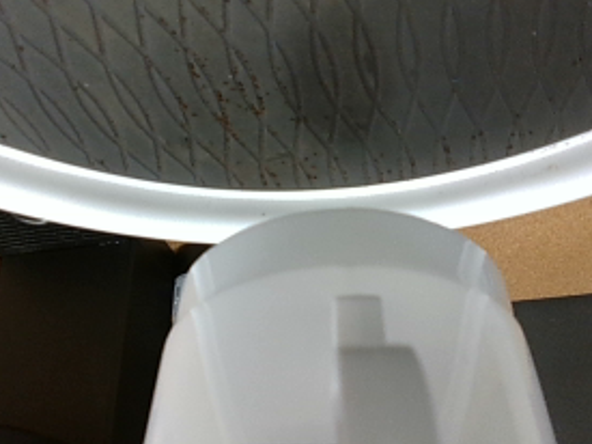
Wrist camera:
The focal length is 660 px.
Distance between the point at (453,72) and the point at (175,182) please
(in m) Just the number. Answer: 0.085
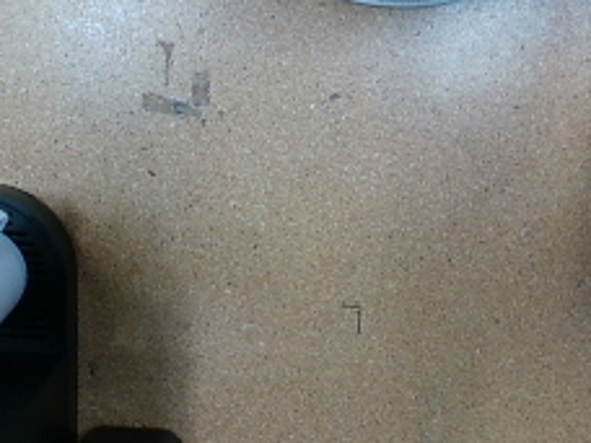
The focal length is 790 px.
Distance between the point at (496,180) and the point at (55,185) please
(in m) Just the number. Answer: 0.298
